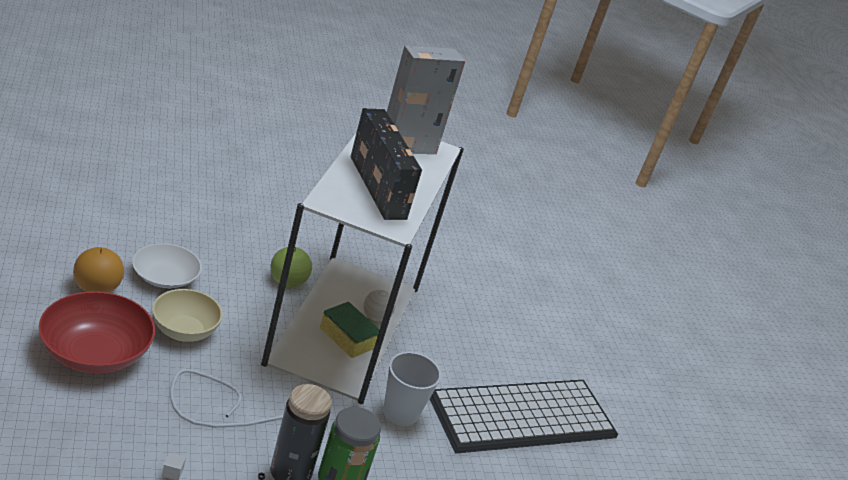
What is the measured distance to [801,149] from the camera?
2920 mm

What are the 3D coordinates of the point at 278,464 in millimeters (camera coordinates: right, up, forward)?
(-202, -312, 1412)

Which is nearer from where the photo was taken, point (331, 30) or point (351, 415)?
point (351, 415)

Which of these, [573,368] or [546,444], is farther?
[573,368]

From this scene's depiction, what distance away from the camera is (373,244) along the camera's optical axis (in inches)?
77.66

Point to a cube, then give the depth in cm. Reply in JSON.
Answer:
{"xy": [173, 466], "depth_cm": 137.8}

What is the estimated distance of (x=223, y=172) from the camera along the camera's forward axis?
204.2 centimetres

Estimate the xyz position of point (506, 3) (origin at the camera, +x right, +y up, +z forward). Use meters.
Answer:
(0.266, 0.763, 3.274)

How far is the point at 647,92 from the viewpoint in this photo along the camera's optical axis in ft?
9.740

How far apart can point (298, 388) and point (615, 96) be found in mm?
1772

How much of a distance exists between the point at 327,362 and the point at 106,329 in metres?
0.351

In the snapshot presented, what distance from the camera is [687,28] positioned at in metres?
3.543

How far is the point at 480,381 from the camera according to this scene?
1.724 meters

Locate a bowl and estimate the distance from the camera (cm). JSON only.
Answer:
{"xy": [167, 265], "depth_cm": 175.2}

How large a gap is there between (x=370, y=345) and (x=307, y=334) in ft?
0.352

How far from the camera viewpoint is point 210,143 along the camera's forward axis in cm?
211.9

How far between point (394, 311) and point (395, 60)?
1072 mm

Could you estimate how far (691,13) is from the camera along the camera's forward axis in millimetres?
2241

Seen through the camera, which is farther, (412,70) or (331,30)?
(331,30)
